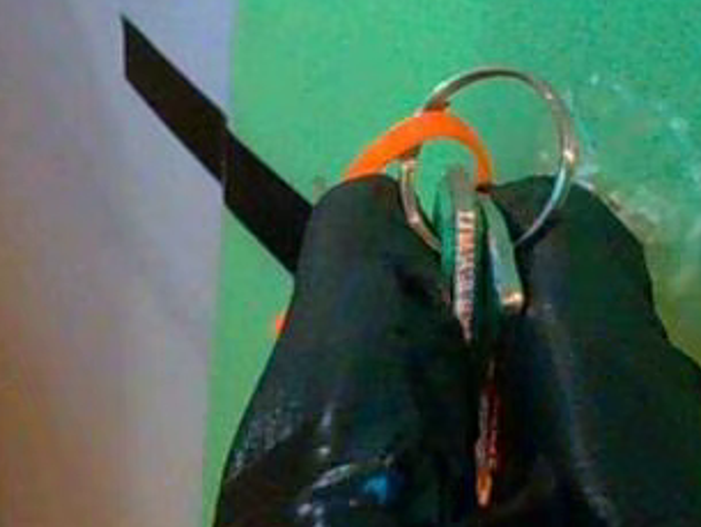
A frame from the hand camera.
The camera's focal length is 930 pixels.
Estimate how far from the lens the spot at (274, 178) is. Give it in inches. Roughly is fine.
Its depth is about 7 inches.

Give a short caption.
Gripper holding keys on a ring

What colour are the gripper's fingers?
The gripper's fingers are black.

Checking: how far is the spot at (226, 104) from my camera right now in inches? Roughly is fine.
It's 8 inches away.

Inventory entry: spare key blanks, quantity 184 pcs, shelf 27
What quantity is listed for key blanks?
The listed quantity is 184 pcs.

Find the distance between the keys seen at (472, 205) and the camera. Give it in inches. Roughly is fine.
Close to 4 inches.

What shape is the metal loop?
A round ring

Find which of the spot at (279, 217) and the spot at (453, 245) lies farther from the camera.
Farther: the spot at (279, 217)

